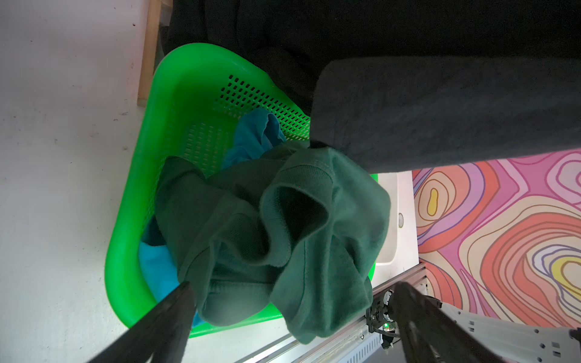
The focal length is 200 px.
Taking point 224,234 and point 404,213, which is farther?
point 404,213

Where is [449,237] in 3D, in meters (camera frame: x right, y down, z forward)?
(0.549, 0.193, 0.707)

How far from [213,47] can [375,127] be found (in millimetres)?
189

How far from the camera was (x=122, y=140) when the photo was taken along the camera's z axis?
0.233m

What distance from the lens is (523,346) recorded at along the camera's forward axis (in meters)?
0.309

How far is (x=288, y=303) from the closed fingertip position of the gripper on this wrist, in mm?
65

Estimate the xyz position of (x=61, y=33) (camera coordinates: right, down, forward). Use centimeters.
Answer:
(-23.8, -14.1, 21.0)

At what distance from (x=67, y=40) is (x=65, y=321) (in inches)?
10.46

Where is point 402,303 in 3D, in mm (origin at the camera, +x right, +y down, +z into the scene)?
(47, 49, 85)

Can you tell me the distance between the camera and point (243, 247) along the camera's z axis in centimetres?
11.7

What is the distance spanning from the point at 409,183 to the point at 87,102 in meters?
0.833

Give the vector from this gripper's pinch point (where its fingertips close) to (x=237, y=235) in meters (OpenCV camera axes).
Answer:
(-0.032, -0.019, 0.024)

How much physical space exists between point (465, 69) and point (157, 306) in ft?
0.546

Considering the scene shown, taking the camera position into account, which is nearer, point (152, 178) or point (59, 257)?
point (152, 178)

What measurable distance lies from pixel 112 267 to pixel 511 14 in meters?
0.297

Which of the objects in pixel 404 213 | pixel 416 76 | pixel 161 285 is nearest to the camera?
pixel 416 76

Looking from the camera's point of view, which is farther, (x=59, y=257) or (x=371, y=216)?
(x=59, y=257)

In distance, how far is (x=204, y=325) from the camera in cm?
17.9

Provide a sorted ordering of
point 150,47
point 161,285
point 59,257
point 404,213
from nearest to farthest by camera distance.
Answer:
point 161,285 → point 59,257 → point 150,47 → point 404,213

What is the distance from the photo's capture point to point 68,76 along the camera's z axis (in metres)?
0.210

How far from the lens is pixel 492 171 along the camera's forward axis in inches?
24.87

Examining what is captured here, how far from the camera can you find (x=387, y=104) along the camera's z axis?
111 millimetres

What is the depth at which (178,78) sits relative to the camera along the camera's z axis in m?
0.193

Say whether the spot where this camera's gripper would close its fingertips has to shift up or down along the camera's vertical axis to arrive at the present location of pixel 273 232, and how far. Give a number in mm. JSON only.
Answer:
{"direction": "up", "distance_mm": 21}

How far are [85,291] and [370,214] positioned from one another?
287 mm

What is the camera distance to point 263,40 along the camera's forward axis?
26.4cm

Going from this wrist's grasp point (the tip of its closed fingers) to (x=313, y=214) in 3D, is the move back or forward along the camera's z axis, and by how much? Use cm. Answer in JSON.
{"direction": "forward", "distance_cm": 3.6}
